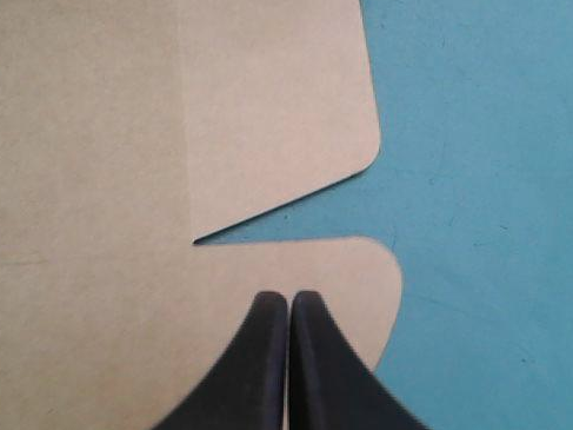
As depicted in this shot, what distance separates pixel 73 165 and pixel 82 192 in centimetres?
1.4

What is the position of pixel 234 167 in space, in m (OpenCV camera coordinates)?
(-0.025, -0.023, 0.282)

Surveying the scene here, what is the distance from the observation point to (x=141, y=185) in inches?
10.81

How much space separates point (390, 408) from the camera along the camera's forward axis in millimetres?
80

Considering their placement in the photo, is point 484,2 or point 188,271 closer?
point 188,271

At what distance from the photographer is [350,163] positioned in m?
0.292

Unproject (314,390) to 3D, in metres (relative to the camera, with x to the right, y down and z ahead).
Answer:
(0.004, 0.025, 0.084)

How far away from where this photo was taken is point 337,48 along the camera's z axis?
308mm

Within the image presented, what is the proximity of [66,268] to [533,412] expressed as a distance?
0.221 meters

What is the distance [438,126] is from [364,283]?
0.093 meters

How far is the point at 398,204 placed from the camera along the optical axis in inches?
11.46

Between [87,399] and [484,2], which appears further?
[484,2]

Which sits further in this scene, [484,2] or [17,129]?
[484,2]

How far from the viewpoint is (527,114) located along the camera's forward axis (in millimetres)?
313

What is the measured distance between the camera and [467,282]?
0.936ft

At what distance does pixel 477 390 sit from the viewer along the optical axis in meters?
0.273

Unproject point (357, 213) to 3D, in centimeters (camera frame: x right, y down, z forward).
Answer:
(3.5, -0.1, 28.8)

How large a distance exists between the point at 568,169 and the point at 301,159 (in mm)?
142

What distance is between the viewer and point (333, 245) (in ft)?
0.922

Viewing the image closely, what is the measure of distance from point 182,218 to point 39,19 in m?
0.124

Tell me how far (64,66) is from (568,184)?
0.264m
